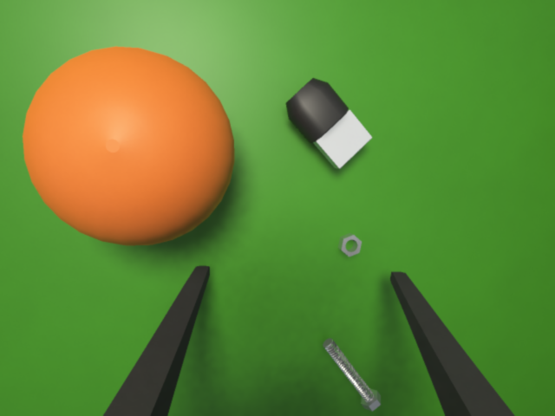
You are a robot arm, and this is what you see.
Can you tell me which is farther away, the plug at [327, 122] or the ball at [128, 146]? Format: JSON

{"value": "plug"}

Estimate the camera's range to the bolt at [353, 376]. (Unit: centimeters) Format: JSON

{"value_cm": 18.1}

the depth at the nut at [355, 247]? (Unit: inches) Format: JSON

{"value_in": 7.0}

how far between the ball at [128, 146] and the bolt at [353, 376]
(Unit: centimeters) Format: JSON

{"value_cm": 15.5}

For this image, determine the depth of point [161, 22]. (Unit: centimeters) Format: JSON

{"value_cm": 15.2}

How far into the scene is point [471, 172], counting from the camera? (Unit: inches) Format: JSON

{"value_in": 7.3}

